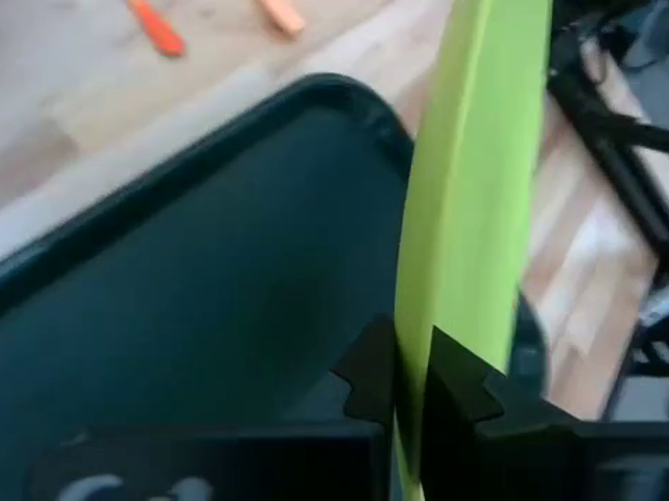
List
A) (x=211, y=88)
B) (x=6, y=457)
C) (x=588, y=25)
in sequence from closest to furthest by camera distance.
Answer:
(x=6, y=457), (x=211, y=88), (x=588, y=25)

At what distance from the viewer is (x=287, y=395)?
12.22 inches

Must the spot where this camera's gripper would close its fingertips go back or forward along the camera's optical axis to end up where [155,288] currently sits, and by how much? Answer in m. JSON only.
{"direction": "forward", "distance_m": 0.175}

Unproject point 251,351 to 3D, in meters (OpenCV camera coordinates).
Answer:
(-0.055, 0.068, 0.305)

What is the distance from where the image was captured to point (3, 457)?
23.2 centimetres

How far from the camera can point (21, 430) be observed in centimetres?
23.8

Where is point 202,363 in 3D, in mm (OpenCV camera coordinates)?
(-83, 72, 288)

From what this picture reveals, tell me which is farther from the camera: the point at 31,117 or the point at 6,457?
the point at 31,117

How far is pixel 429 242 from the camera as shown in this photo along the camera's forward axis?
8.2 cm

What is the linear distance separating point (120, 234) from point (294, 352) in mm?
137

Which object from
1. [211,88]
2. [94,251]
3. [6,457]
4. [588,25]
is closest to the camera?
[6,457]

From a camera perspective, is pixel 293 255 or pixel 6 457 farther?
pixel 293 255

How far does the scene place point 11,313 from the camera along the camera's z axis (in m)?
0.246

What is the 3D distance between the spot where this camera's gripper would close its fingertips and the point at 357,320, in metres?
0.244

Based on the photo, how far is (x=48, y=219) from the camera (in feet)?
0.873

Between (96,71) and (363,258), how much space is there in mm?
225

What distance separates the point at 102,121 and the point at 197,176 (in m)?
0.065

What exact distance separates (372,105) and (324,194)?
91 mm

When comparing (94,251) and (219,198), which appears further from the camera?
(219,198)

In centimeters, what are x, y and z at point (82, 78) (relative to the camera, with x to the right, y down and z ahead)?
(-15.8, -10.9, 29.1)

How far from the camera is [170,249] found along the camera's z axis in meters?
0.294

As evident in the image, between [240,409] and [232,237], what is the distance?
0.115 meters

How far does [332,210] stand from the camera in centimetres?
36.0

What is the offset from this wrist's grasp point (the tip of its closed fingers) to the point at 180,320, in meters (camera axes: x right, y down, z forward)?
(-0.111, 0.024, 0.179)

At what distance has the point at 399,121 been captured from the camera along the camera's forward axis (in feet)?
1.267

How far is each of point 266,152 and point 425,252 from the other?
0.278 metres

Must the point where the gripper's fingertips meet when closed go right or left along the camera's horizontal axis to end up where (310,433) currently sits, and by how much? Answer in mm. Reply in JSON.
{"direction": "left", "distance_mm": 17}
